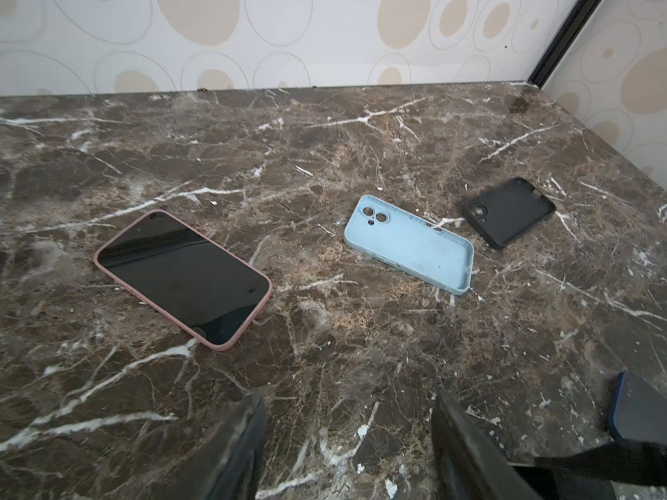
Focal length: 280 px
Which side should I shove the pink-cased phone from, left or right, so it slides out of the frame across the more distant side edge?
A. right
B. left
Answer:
B.
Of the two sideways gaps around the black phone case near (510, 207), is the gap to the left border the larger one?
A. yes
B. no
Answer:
A.
